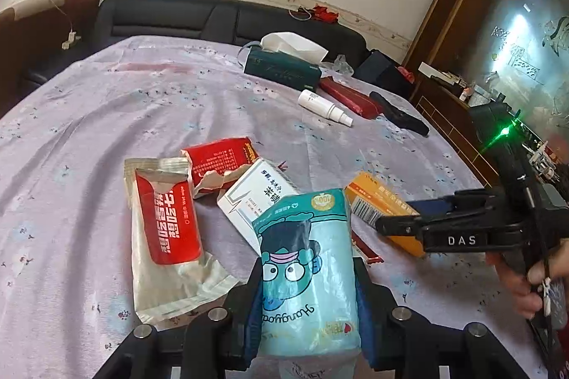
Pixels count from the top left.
distance camera the teal cartoon tissue pack at (310, 317)
In meters, please.
Answer:
0.090 meters
how wide is the teal cartoon tissue pack at (310, 317), more than 0.06 meters? Answer yes or no.
Answer:
no
Say how far the teal cartoon tissue pack at (310, 317) is from the green tissue box at (282, 68). In meters, please.
Answer:
0.445 meters
How far does the green tissue box at (282, 68) lie from the point of view of this shot? In meters, please.
Answer:
0.428 meters
